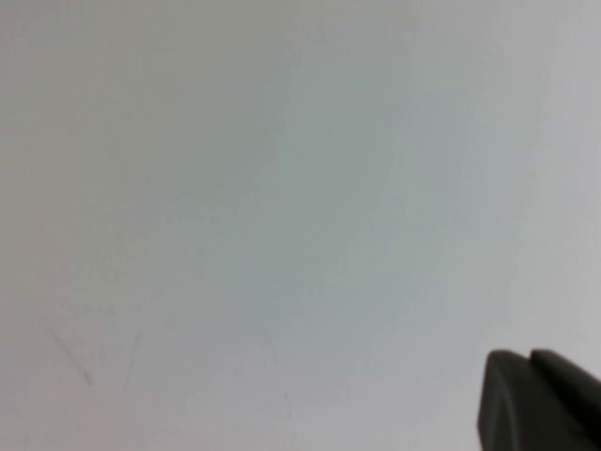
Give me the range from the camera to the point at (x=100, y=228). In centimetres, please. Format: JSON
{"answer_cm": 55.8}
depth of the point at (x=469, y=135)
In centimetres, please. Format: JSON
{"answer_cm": 56.2}
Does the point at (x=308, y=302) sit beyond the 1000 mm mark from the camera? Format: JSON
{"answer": false}
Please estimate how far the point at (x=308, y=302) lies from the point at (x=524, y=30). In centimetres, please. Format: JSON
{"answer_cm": 34.0}
